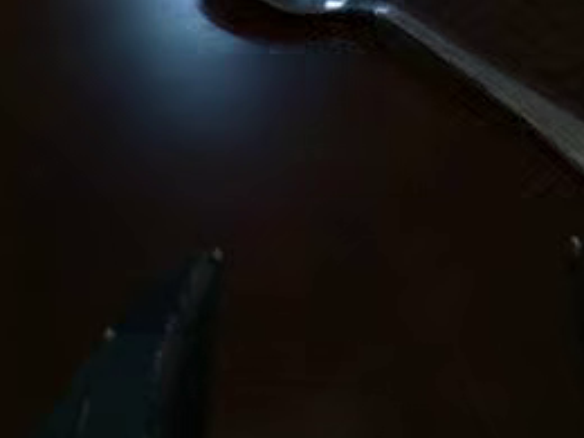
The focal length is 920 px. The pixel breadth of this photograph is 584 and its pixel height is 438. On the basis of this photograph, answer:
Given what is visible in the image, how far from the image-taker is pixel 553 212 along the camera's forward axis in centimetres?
21.0

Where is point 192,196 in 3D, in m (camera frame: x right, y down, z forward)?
(-0.023, -0.005, 0.219)

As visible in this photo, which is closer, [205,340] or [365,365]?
[205,340]

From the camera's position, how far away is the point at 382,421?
17.8 cm

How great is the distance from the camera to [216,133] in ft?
0.761

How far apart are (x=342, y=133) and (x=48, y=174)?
72mm

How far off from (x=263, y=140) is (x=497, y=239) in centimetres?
6.2

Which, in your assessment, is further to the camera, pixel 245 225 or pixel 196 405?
pixel 245 225

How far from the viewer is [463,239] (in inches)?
8.12

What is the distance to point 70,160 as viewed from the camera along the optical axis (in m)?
0.229

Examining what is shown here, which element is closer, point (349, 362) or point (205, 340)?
point (205, 340)

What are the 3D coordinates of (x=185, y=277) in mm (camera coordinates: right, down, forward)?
(-11, 6, 101)

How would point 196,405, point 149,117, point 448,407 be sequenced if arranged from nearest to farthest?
point 196,405, point 448,407, point 149,117

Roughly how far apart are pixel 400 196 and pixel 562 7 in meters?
0.085

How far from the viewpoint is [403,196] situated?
21.5 centimetres

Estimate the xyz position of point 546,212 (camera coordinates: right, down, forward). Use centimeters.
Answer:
(5.8, -0.2, 21.0)

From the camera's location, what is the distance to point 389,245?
0.206 metres

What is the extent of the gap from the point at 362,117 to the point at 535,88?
0.148ft

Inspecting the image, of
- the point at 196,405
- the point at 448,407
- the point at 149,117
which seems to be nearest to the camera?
the point at 196,405

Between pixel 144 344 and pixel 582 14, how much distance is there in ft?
0.672

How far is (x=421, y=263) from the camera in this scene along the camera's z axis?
0.202m

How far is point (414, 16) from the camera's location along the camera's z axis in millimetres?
256

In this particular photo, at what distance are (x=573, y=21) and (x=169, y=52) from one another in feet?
0.366
